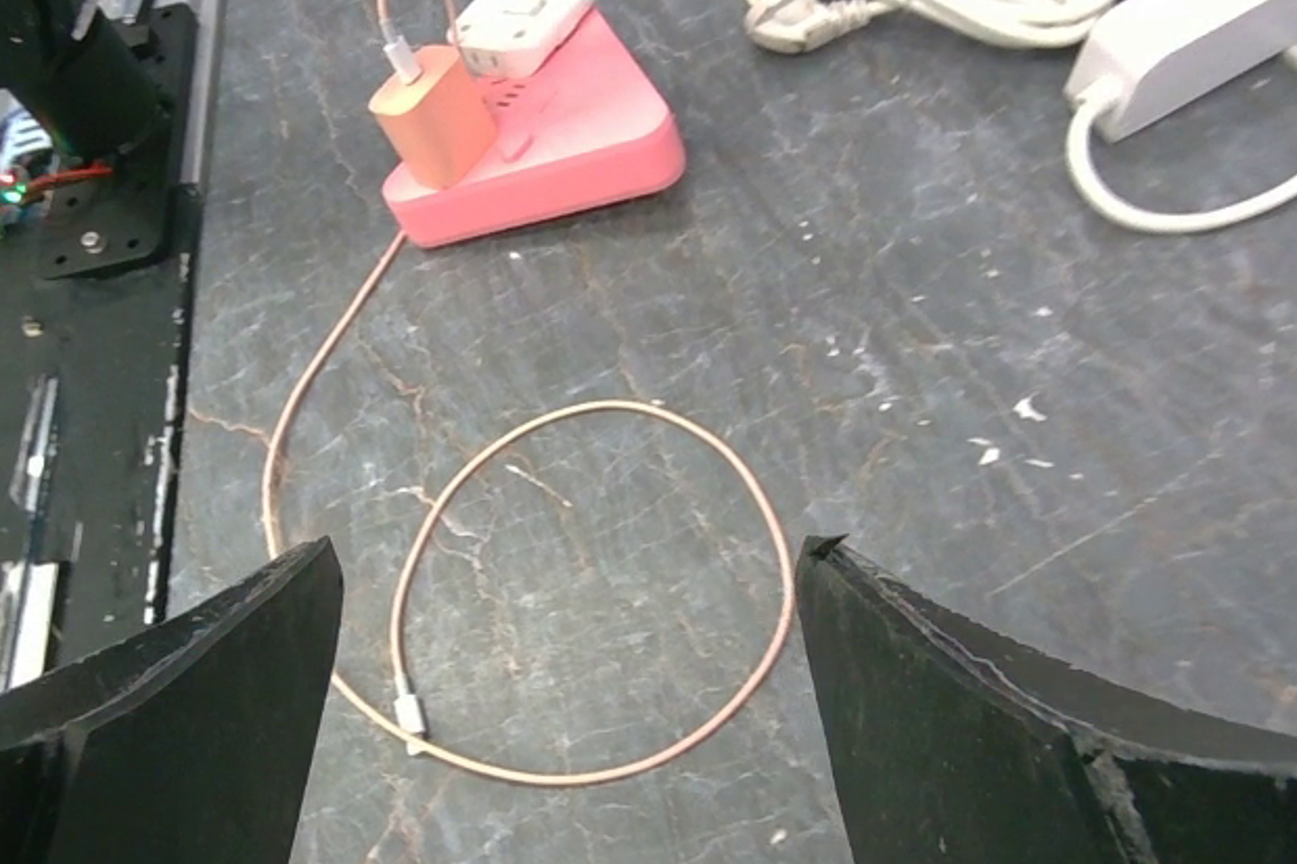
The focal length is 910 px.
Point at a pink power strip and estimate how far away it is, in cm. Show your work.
Location: (584, 151)
Edge pixels: (409, 235), (652, 84)
Span in pixels = √((652 - 409)² + (235 - 84)²) = 286 px
Physical span ≈ 12.7 cm
Depth = focal length · physical span / span in pixels = 910 · 12.7 / 286 = 40.4 cm
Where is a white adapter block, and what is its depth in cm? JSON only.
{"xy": [1249, 3], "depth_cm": 34.3}
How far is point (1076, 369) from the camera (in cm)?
34.6
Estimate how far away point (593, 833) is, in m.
0.30
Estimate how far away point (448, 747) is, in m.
0.32
